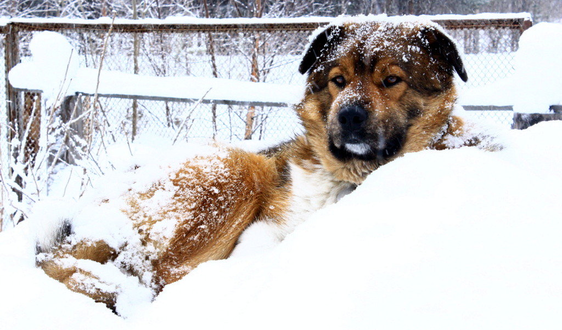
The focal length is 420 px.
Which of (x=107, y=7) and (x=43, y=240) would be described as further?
(x=107, y=7)

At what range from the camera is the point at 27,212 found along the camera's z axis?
124 inches

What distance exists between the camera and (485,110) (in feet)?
15.8

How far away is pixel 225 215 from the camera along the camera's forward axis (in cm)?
226

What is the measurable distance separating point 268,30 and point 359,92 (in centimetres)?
310

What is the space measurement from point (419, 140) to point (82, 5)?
43.4 ft

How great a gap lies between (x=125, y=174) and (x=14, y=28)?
15.2 feet

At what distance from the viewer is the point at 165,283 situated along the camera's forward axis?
6.72 feet

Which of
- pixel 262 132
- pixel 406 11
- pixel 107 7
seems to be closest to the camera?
pixel 262 132

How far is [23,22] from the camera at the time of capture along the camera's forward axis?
18.4 ft

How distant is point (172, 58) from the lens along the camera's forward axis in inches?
308

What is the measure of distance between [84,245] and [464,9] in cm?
2060

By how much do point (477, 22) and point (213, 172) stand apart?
410 centimetres

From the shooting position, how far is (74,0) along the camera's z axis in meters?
13.5

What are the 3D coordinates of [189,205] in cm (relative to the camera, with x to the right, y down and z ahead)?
(-46, 21, 214)

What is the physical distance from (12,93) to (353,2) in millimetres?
12023

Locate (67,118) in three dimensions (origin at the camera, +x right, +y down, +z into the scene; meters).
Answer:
(-2.76, -0.61, 5.46)

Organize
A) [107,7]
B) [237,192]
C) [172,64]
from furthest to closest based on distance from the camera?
[107,7] → [172,64] → [237,192]

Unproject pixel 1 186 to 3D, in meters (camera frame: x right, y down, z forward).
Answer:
(-2.24, 0.17, 3.40)

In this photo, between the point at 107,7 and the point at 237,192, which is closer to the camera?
the point at 237,192

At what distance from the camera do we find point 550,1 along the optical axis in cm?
2434

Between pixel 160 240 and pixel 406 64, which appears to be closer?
pixel 160 240

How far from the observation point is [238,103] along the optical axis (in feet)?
17.1
